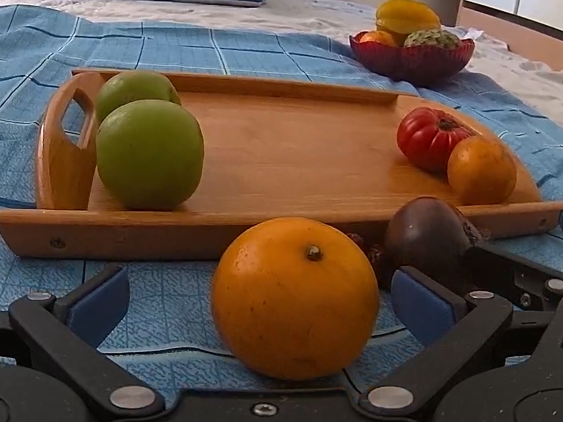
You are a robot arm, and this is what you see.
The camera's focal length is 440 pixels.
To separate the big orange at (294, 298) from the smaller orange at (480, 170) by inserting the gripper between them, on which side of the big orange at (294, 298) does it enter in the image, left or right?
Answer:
right
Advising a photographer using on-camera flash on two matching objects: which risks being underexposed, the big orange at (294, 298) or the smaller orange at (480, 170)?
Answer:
the smaller orange
